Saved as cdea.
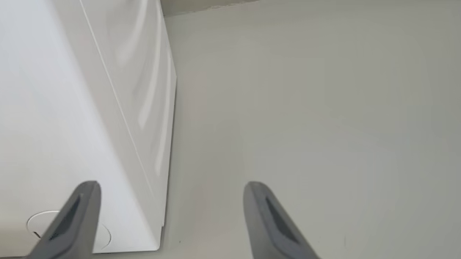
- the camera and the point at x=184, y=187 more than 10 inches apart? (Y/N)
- Y
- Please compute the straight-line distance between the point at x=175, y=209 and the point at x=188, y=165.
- 3.4 inches
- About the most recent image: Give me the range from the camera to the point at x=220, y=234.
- 19.4 inches
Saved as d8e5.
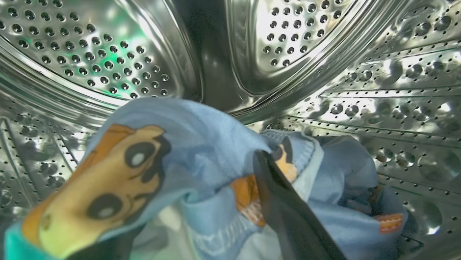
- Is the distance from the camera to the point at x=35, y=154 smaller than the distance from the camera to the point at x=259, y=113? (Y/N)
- Y
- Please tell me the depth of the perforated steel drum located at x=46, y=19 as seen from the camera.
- 9.5 inches
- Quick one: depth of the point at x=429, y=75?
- 9.2 inches
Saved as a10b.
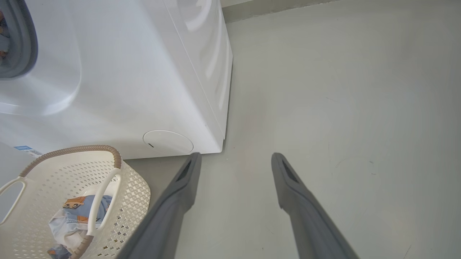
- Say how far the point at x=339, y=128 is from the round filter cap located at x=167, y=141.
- 14.7 inches
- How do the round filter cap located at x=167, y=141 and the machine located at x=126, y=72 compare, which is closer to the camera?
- the machine
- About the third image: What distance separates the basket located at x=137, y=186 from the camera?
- 13.8 inches
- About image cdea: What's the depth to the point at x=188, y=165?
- 22.9 inches
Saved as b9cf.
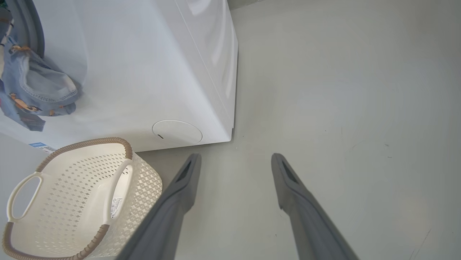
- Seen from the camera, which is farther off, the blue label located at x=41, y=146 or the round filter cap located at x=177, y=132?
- the blue label
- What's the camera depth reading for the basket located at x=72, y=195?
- 16.7 inches
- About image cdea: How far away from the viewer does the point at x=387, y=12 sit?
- 32.4 inches
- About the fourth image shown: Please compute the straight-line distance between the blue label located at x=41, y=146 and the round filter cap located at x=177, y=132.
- 16.3 inches
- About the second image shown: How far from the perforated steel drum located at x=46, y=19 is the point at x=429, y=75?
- 15.5 inches
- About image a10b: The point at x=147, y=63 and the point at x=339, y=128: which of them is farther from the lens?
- the point at x=339, y=128
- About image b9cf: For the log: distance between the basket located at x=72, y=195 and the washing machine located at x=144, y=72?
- 16.2 inches
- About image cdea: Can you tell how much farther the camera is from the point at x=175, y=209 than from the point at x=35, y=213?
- 5.3 inches
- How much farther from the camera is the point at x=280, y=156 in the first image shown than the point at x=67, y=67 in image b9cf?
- 12.5 inches
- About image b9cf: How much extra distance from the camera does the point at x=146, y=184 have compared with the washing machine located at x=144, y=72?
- 3.9 inches
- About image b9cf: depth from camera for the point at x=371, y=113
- 13.9 inches
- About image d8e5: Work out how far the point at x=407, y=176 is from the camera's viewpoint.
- 8.7 inches
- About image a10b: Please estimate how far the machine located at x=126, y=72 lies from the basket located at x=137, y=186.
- 9.2 inches
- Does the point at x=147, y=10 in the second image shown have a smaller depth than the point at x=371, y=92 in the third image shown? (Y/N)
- Y
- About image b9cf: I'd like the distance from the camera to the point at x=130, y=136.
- 15.8 inches
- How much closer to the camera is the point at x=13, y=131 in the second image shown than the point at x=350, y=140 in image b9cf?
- 4.3 inches
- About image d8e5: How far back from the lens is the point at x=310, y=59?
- 12.9 inches
